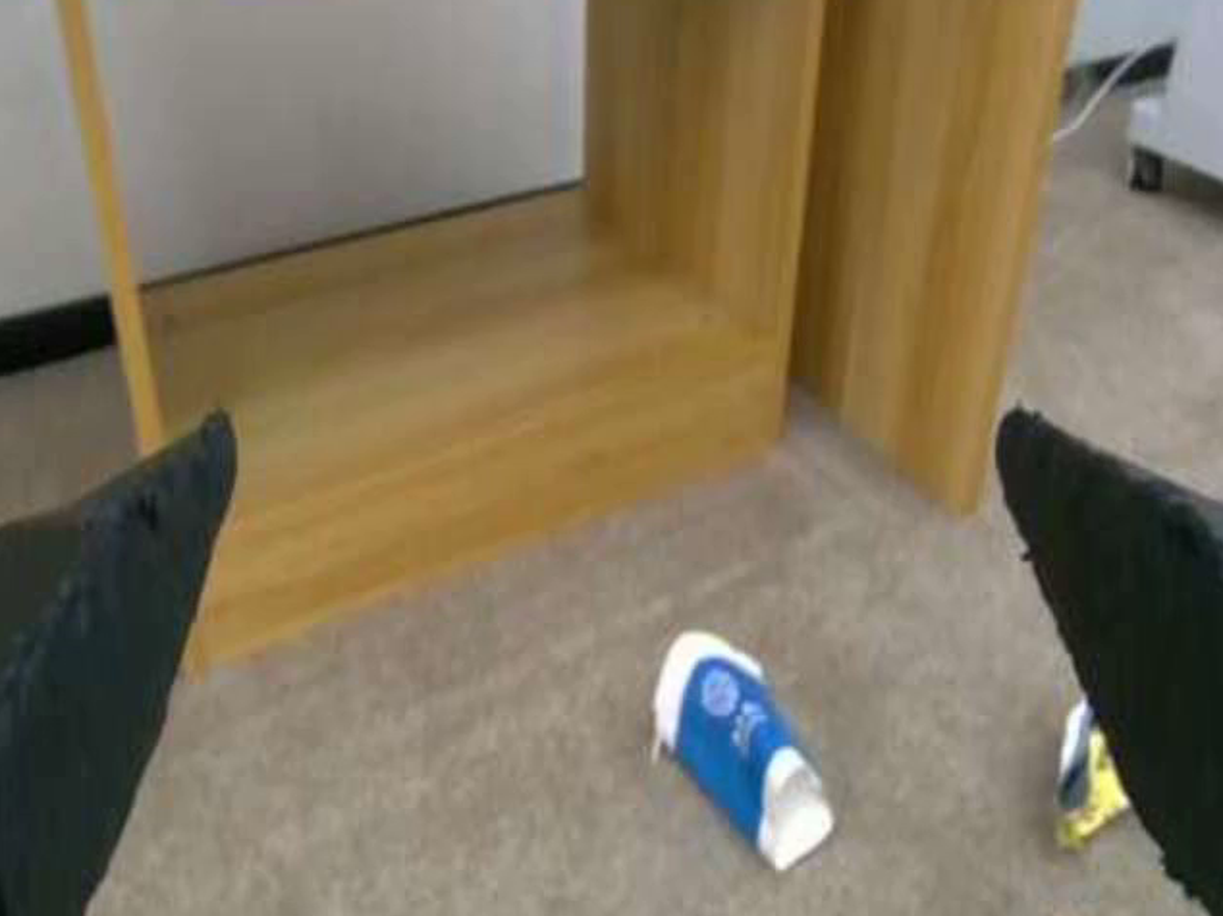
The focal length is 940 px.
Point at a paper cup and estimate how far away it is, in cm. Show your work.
Location: (741, 743)
Opposite edges: (699, 791), (780, 709)
Apparent span = √((780 - 699)² + (791 - 709)²) = 115 px
Physical span ≈ 7.1 cm
Distance = focal length × physical span / apparent span = 940 × 7.1 / 115 = 58.0 cm
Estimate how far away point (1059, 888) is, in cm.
56.9
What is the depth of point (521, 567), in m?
0.79
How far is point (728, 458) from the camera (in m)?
0.89
